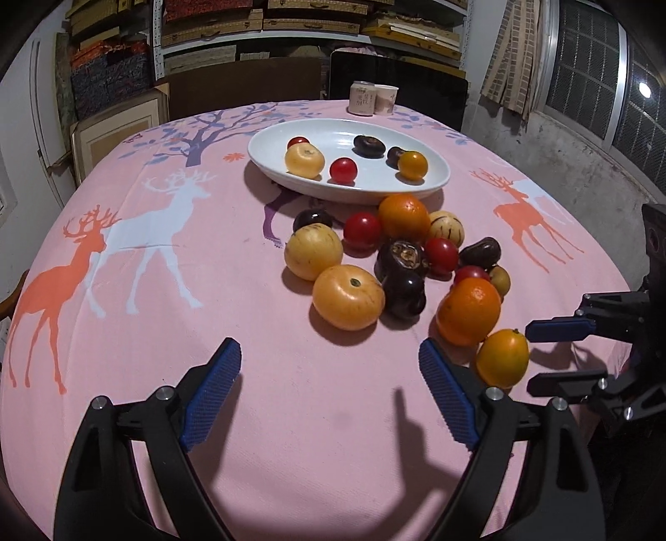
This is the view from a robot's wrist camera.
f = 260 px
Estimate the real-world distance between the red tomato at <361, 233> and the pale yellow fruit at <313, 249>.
About 5.2 cm
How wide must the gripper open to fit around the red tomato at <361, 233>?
About 3.1 cm
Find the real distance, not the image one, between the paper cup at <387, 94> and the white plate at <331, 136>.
About 31.9 cm
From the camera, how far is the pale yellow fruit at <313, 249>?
About 16.4 cm
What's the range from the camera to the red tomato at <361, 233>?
About 19.8 cm
